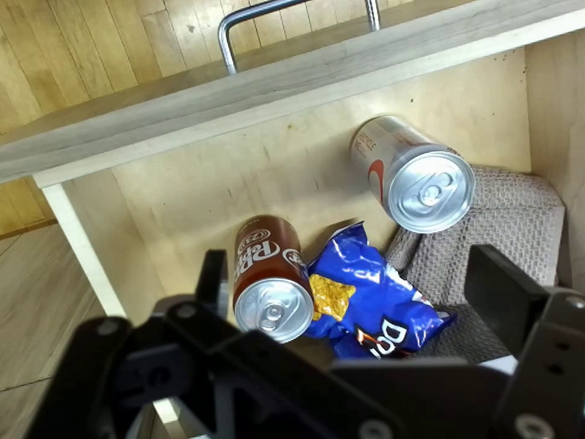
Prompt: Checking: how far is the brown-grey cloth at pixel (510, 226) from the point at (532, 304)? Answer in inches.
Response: Around 10.1 inches, point to point.

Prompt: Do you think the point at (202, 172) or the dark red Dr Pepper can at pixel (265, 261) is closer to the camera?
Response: The dark red Dr Pepper can at pixel (265, 261), it seems.

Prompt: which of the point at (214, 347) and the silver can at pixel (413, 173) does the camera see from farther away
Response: My answer is the silver can at pixel (413, 173).

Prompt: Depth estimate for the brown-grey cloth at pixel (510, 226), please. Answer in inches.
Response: About 14.3 inches.

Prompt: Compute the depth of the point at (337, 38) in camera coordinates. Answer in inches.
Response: The depth is 10.6 inches.

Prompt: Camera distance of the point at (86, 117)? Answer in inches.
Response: Maybe 9.9 inches.

